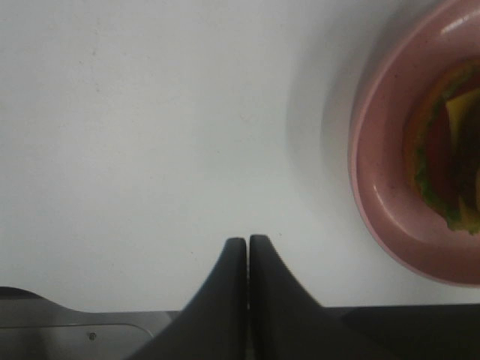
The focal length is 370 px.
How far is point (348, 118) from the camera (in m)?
0.245
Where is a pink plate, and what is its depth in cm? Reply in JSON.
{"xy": [375, 172], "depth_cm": 25.0}
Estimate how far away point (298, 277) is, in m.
0.275
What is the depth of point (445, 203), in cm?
24.2
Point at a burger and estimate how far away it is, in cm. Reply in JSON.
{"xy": [446, 150], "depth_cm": 23.5}
